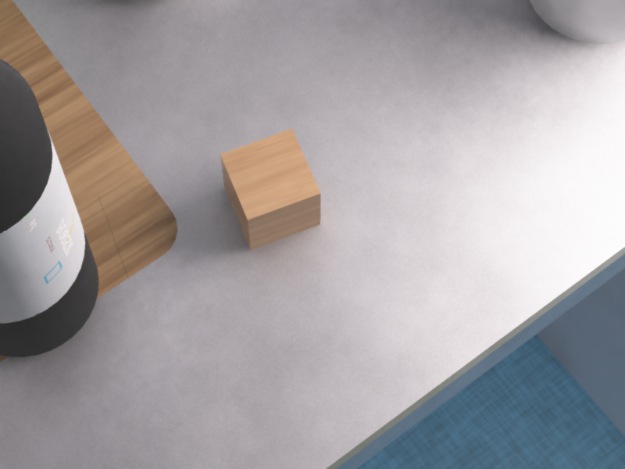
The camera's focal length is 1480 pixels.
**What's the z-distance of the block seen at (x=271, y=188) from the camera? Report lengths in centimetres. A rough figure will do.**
58 centimetres

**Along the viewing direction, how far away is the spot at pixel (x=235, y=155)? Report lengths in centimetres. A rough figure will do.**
59 centimetres

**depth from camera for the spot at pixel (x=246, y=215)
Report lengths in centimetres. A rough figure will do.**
58 centimetres

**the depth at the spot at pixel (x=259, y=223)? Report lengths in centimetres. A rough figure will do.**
58 centimetres

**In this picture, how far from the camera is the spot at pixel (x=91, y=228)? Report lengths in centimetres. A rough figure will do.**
61 centimetres

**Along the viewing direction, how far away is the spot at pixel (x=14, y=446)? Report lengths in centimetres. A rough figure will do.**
57 centimetres

